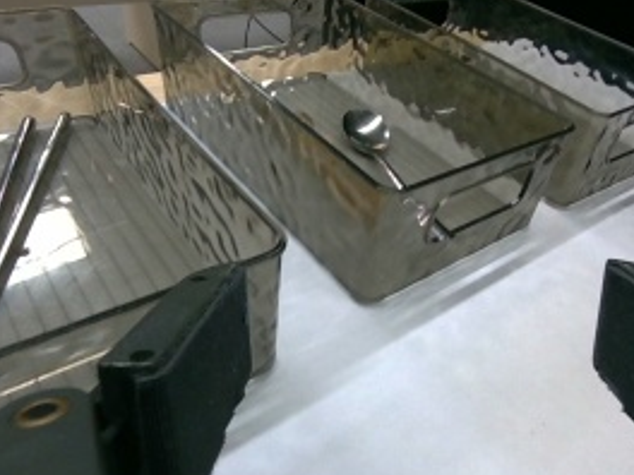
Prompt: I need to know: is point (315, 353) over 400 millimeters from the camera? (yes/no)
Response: No.

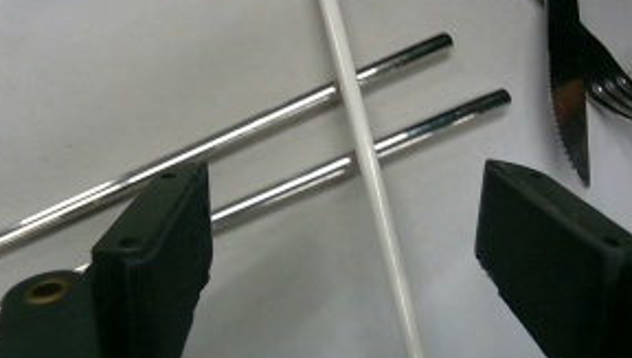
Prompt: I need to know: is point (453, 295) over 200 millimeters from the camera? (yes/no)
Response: No.

